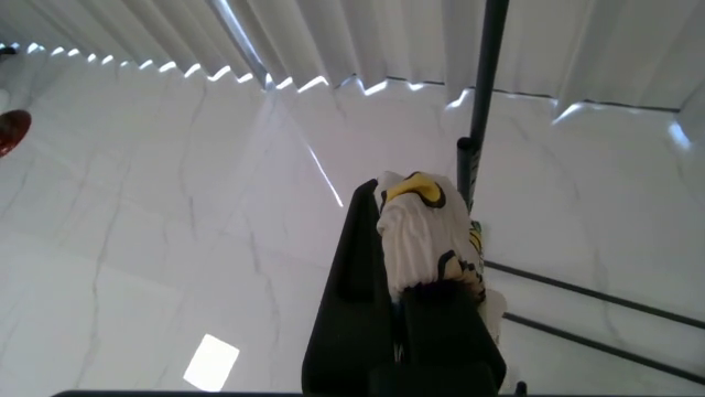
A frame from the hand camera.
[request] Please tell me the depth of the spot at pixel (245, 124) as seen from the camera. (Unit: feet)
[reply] That's 5.7 ft.
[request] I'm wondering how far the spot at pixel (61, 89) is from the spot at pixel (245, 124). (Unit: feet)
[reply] Approximately 4.7 ft.
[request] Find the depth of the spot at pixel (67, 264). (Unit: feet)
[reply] Roughly 5.1 ft from the viewpoint.
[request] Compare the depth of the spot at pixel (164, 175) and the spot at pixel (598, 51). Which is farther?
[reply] The spot at pixel (164, 175) lies farther out.
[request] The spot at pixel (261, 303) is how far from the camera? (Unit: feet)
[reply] About 4.2 ft from the camera.
